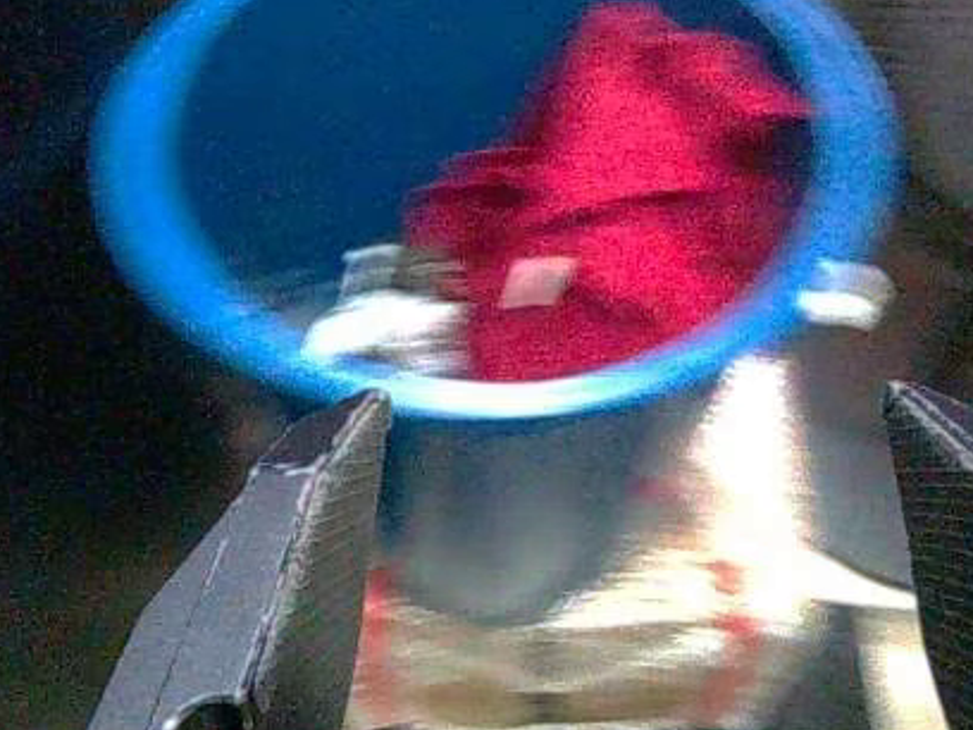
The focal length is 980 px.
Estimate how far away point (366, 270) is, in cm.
64.7
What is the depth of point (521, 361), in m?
0.469
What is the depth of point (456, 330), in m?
0.490
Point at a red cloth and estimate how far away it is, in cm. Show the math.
Location: (645, 172)
Edges: (471, 362), (754, 55)
Size in the image = sqrt((754 - 471)^2 + (362 - 55)^2) = 418 px
Actual size ≈ 20.2 cm
Distance = focal length * actual size / size in the image = 980 * 20.2 / 418 = 47.4 cm
